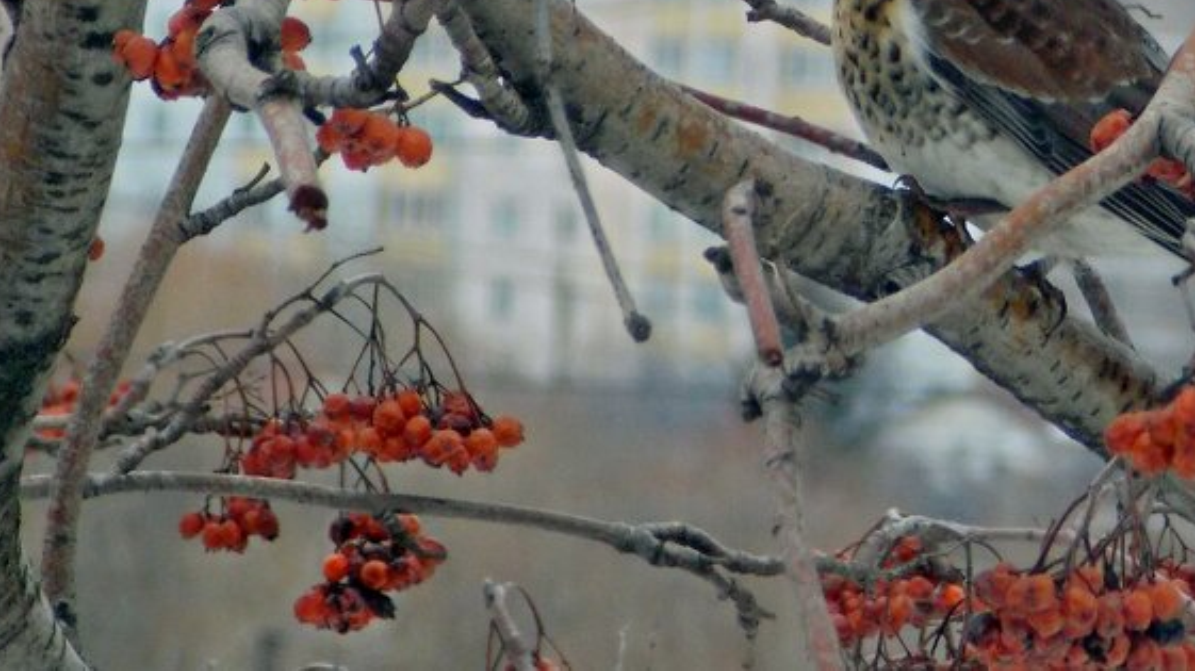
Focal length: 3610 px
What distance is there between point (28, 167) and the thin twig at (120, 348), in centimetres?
Estimated: 6.0 centimetres.
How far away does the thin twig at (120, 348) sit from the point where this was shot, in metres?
1.006 metres or so.
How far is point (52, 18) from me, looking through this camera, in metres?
The depth is 0.968 metres.
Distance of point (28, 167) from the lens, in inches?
It's 38.6 inches away.
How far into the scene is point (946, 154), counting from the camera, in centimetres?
I'd say 124.7 centimetres.
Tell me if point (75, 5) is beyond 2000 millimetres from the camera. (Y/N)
N
